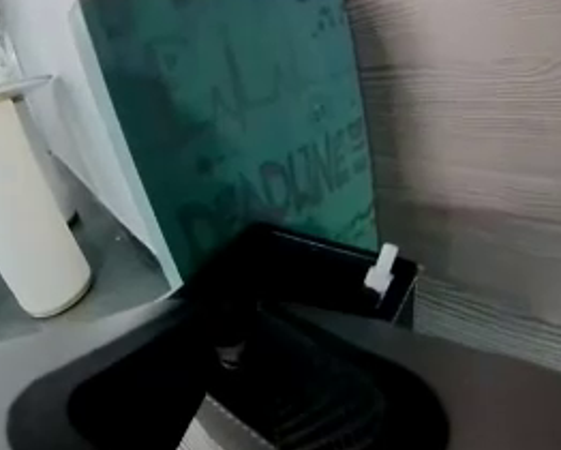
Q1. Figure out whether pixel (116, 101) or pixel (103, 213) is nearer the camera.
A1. Pixel (116, 101)

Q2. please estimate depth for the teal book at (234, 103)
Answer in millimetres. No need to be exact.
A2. Roughly 149 mm

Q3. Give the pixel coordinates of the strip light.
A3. Not in the image

